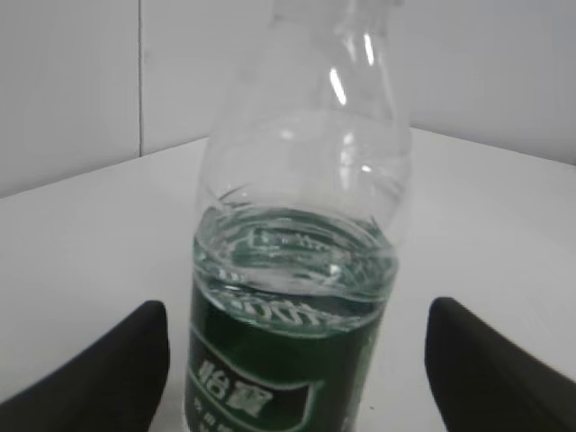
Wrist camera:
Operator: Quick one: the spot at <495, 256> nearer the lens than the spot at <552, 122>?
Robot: yes
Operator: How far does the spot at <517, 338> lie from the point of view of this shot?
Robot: about 24.8 cm
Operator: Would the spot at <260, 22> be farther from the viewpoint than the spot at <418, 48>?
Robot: no
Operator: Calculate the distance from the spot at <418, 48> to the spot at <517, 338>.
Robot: about 48.6 cm
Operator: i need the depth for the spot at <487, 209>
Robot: about 41.5 cm
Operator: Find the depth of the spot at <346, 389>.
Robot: about 12.6 cm
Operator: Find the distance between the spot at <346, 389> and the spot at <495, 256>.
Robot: about 24.9 cm
